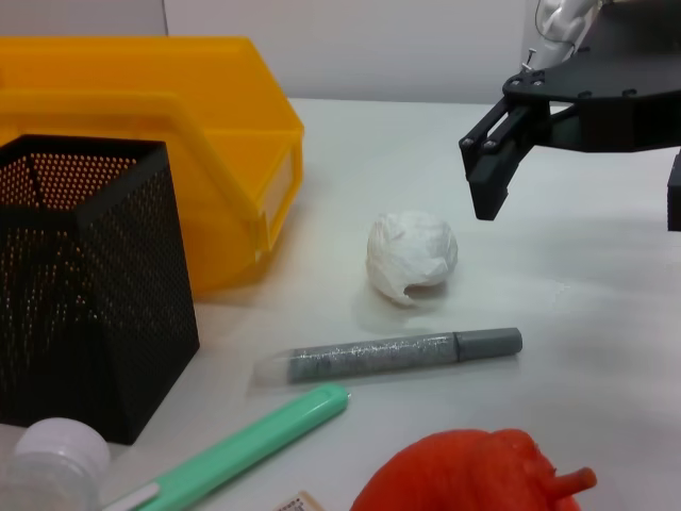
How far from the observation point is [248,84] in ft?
1.420

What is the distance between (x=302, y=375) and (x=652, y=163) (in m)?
0.387

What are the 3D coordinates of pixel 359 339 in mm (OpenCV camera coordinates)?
(14, 42, 338)

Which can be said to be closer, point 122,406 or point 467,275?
point 122,406

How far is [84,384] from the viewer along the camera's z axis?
0.264 metres

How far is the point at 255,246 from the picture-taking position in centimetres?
35.3

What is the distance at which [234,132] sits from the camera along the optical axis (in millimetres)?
449

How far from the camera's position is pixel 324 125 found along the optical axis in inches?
25.91

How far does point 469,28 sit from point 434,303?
0.453m

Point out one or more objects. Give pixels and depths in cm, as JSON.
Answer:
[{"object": "glue stick", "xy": [394, 357], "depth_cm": 30.8}, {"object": "pen holder", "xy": [86, 277], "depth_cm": 23.7}, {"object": "white paper ball", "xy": [412, 257], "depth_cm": 34.5}, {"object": "trash can", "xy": [161, 118], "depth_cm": 31.5}]

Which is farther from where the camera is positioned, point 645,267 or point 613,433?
point 645,267

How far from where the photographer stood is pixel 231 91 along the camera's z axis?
436 mm

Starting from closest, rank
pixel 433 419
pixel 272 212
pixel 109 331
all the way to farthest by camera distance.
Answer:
pixel 109 331, pixel 433 419, pixel 272 212

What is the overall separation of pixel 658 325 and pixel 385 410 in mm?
159

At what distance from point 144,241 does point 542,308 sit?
0.707 ft

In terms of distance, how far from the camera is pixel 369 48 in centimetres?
73.7

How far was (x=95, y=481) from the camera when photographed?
22.0cm

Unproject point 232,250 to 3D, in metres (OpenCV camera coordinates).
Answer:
(-0.055, -0.004, 0.357)
